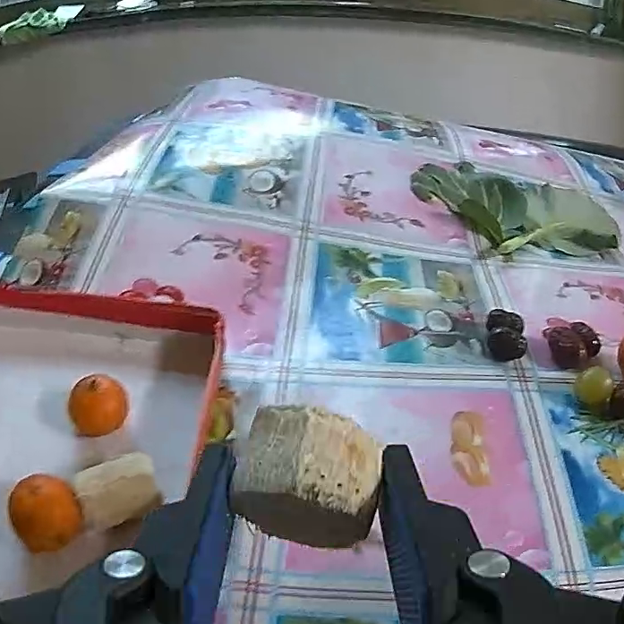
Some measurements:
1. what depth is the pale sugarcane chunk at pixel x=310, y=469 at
10.2 centimeters
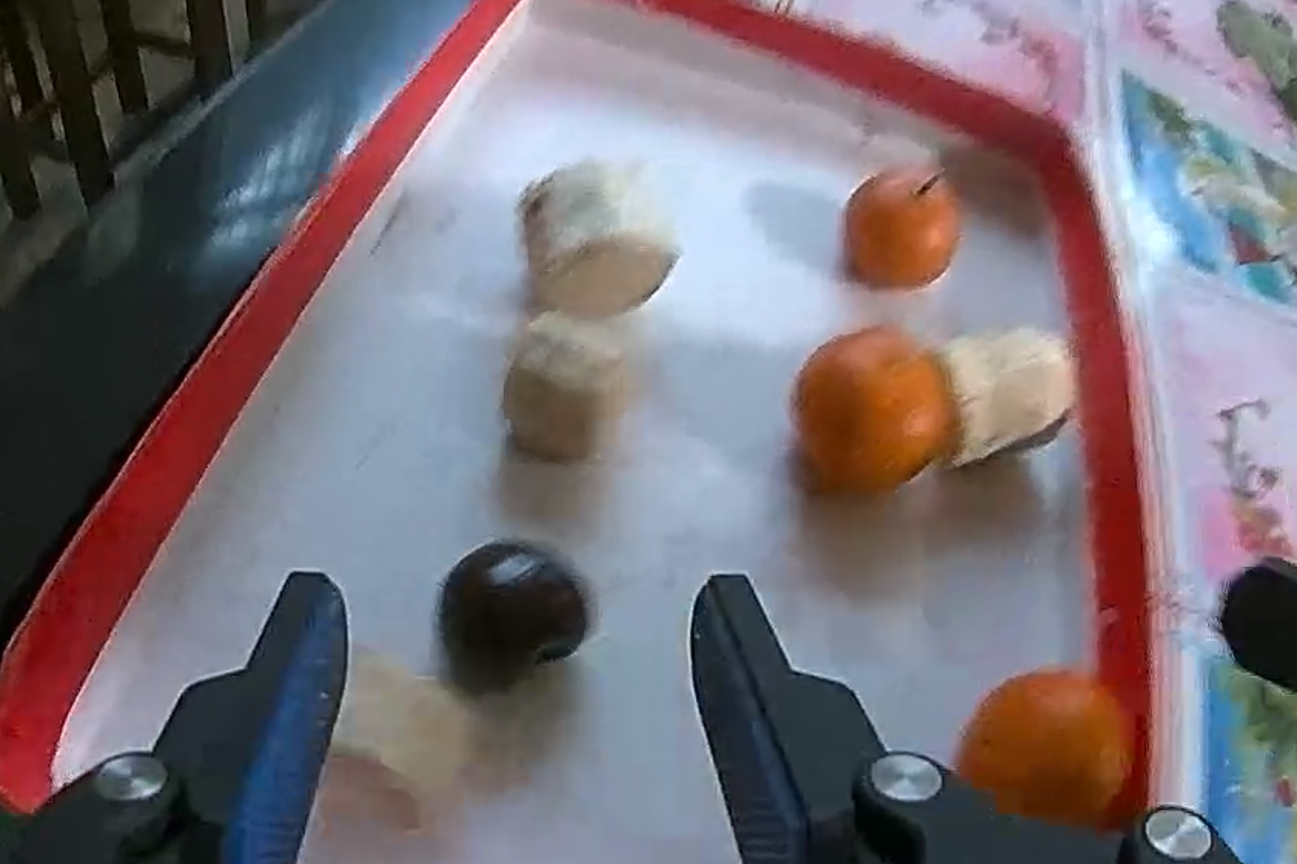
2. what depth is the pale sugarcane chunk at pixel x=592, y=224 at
21.1 centimeters
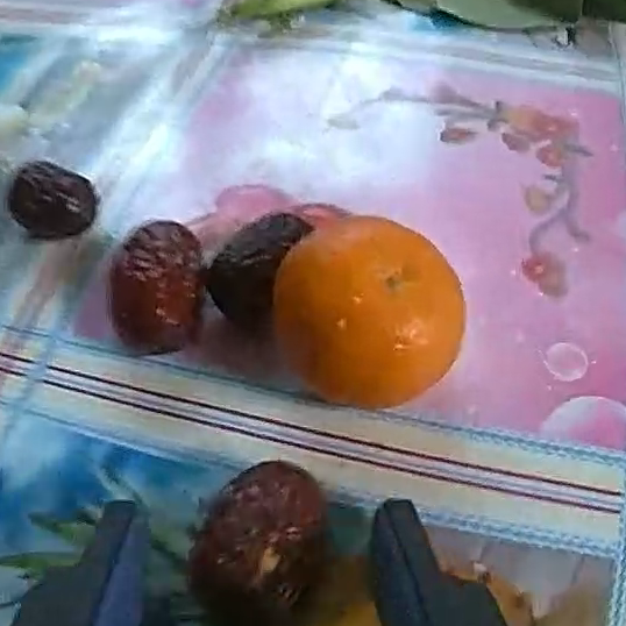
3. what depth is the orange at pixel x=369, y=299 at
12.2 centimeters
